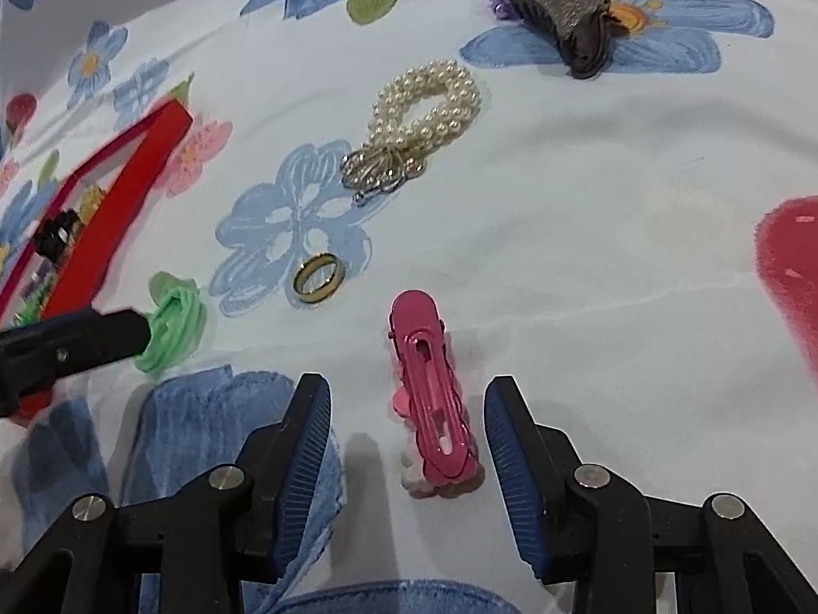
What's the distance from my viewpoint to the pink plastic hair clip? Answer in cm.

roughly 12.9 centimeters

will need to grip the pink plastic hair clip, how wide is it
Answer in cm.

roughly 2.0 centimeters

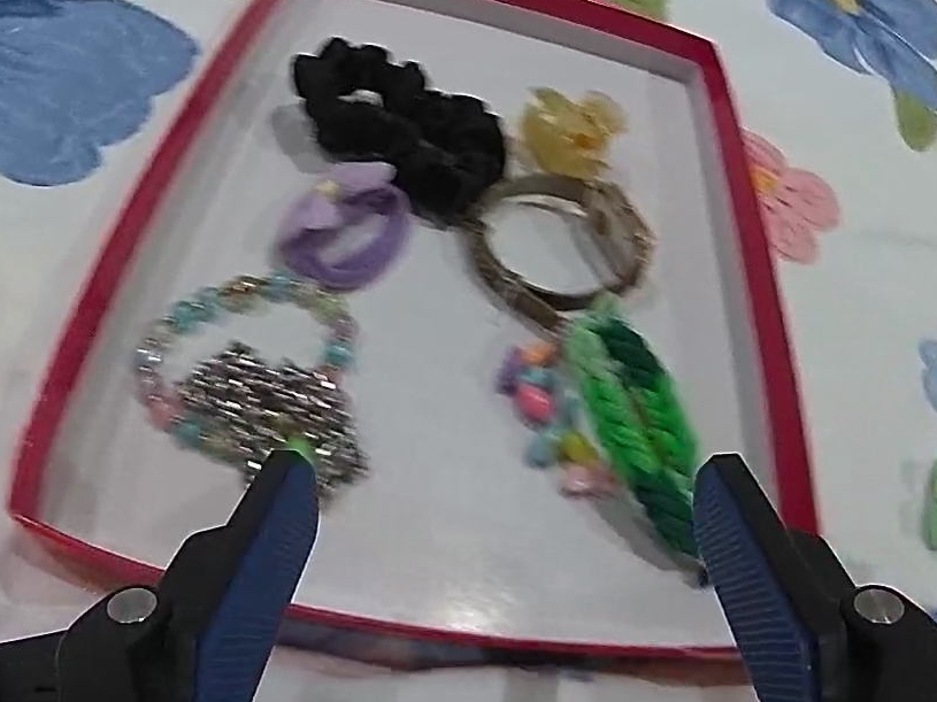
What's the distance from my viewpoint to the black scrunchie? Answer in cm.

roughly 26.6 centimeters

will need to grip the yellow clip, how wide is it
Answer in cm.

roughly 3.8 centimeters

